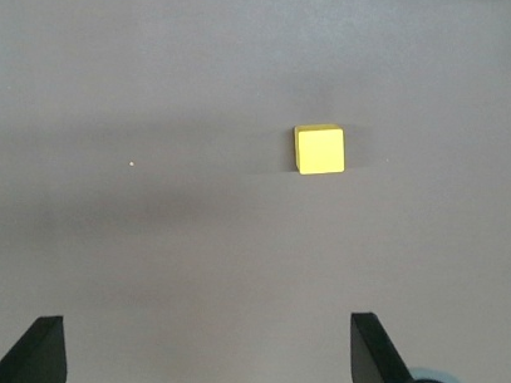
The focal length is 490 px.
[request] Relative to the TCP, is the yellow block at x=319, y=143 off to the right?
A: No B: Yes
[reply] B
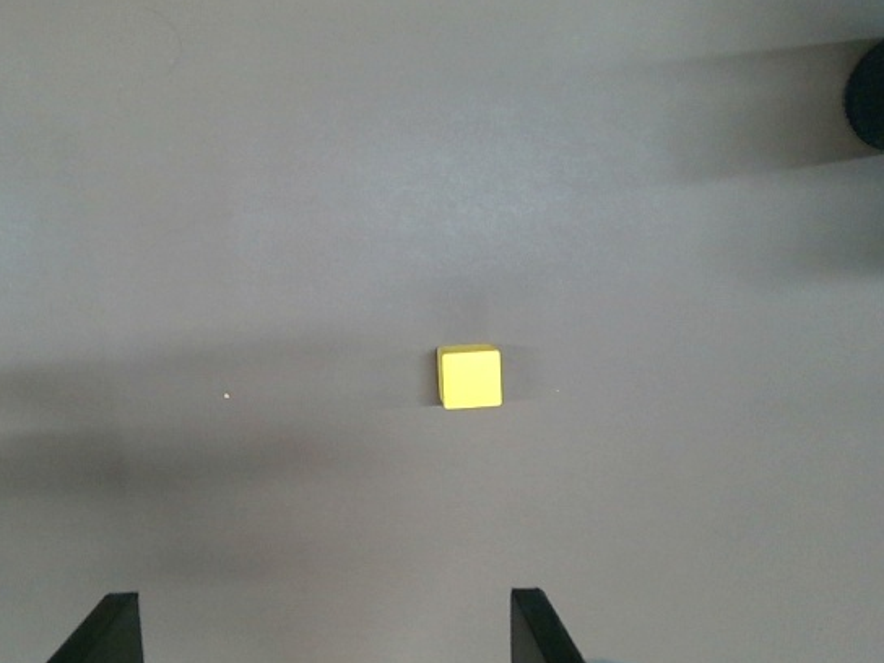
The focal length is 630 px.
[request] Relative to the TCP, is the yellow block at x=470, y=369 off to the right?
A: No B: Yes
[reply] B
